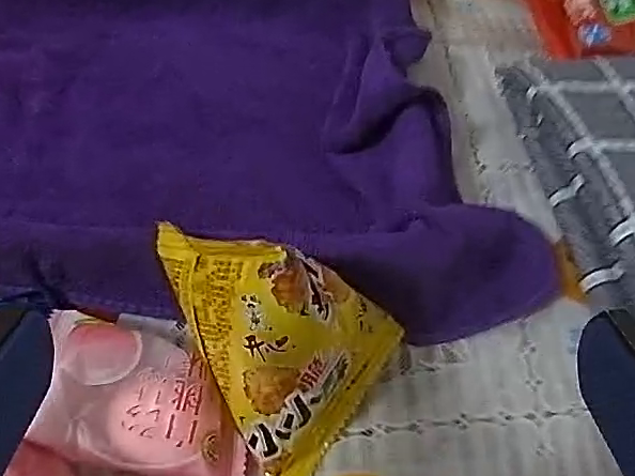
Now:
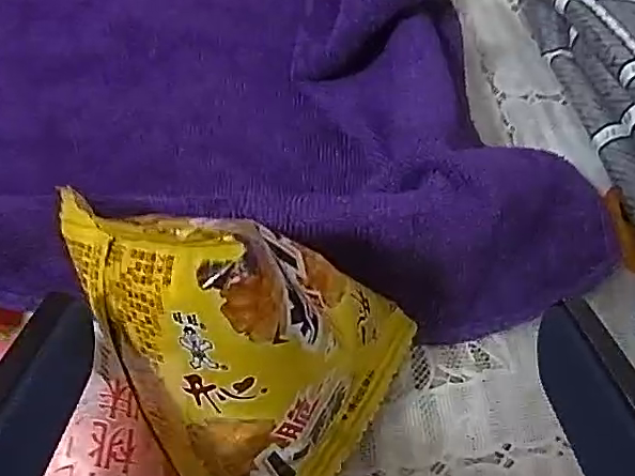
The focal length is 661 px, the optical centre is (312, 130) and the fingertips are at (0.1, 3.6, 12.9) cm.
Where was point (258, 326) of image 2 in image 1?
[292, 302]
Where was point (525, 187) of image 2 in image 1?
[484, 234]
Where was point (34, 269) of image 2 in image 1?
[131, 279]
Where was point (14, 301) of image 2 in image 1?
[110, 305]
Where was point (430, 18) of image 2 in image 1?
[425, 108]
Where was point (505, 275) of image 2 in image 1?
[469, 297]
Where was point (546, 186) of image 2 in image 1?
[501, 234]
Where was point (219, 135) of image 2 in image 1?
[265, 190]
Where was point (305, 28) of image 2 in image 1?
[332, 111]
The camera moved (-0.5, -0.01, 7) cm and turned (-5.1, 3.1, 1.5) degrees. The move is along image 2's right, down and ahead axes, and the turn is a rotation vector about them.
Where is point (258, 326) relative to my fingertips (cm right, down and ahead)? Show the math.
Same point in image 1: (292, 302)
Lens distortion: small
With the camera's turn undone = (292, 302) rotated by (5.1, -3.1, -1.5) degrees = (260, 242)
Disparity in y = 242 − 326 = -84 px
Pixels from centre = 242 − 130 = 112 px
Depth = (focal length × move down − pixels from centre × move ahead) / disparity = (661 × (-0.01) − 112 × 7) / (-84) = (-6.61 − 784) / (-84) = -790.61 / (-84) = 9.4 cm
Right of the camera = (x − centre x) × depth / focal length = (258 − 312) × 9.4 / 661 = -0.8 cm
Down from the camera = (y − centre y) × depth / focal length = (326 − 130) × 9.4 / 661 = 2.8 cm
Offset = (right, down, depth) − fingertips = (-0.8, 2.8, 9.4) − (0.1, 3.6, 12.9) = (-0.9, -0.8, -3.5) cm
Between the fingers? maybe
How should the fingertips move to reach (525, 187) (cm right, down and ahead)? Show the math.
Same point in image 1: (484, 234)
Lens distortion: small
With the camera's turn undone = (484, 234) rotated by (5.1, -3.1, -1.5) degrees = (447, 170)
Disparity in x = 447 − 525 = -78 px
Pixels from centre = 447 − 312 = 135 px
Depth = (focal length × move right − pixels from centre × move ahead) / disparity = (661 × (-0.5) − 135 × 7) / (-78) = (-330.5 − 945) / (-78) = -1275.5 / (-78) = 16.4 cm
Right of the camera ≈ 5.5 cm
Down from the camera ≈ 1.5 cm
Offset = (right, down, depth) − fingertips = (5.5, 1.5, 16.4) − (0.1, 3.6, 12.9) = (5.4, -2.1, 3.5) cm
Between the fingers? no
